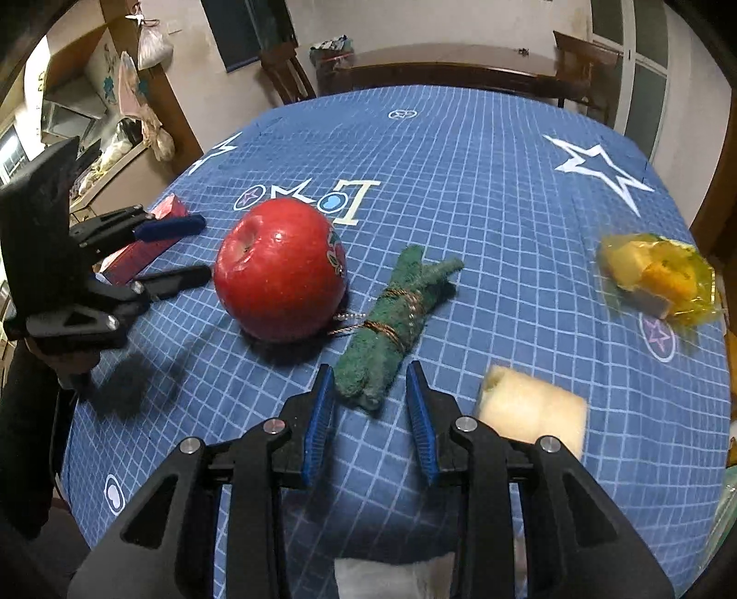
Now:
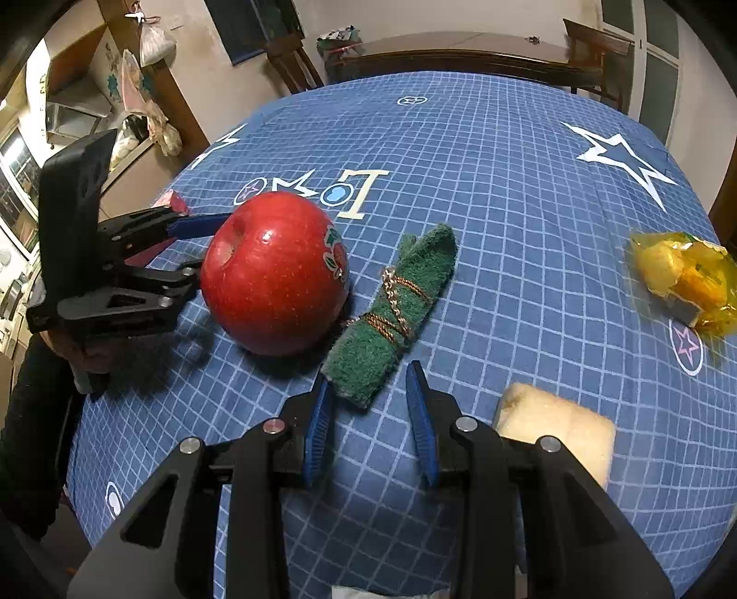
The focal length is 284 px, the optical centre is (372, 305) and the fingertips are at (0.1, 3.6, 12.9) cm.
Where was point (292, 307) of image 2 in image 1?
[300, 297]
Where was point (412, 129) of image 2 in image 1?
[402, 142]
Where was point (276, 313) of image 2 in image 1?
[287, 301]
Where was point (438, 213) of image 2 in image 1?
[425, 220]
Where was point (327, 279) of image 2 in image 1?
[330, 274]
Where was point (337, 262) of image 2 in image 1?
[339, 260]
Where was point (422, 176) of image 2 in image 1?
[410, 187]
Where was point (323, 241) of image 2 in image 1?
[326, 242]
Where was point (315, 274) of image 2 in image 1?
[321, 269]
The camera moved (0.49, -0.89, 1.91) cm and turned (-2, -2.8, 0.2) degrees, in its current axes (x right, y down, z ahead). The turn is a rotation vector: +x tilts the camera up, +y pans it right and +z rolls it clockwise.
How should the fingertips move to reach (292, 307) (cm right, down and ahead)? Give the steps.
In image 1: (300, 297)
Lens distortion: small
Without the rotation = (300, 297) rotated by (2, 2.8, -0.2) degrees = (314, 287)
Disparity in x = 314 − 292 = 22 px
Pixels from centre = 314 − 372 = -58 px
Depth = (focal length × move right − pixels from centre × move ahead) ÷ disparity = (284 × 0.49 − (-58) × 1.91) ÷ 22 = (139.16 − (-110.78)) ÷ 22 = 249.94 ÷ 22 = 11.4 cm
Right of the camera = (x − centre x) × depth ÷ focal length = (292 − 372) × 11.4 ÷ 284 = -3.2 cm
Down from the camera = (y − centre y) × depth ÷ focal length = (307 − 305) × 11.4 ÷ 284 = 0.1 cm
From the fingertips = (right, down, depth) − fingertips = (-3.2, 0.1, 11.4) − (0.1, 3.6, 12.9) = (-3.3, -3.5, -1.5) cm
Between the fingers? no
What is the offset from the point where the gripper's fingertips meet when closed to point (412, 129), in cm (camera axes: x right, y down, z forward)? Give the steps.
In image 1: (402, 142)
Lens distortion: too large to triangulate
Depth ≈ 25.8 cm
Right of the camera ≈ 4.3 cm
Down from the camera ≈ -18.8 cm
From the fingertips = (right, down, depth) − fingertips = (4.3, -18.8, 25.8) − (0.1, 3.6, 12.9) = (4.2, -22.4, 12.9) cm
Between the fingers? no
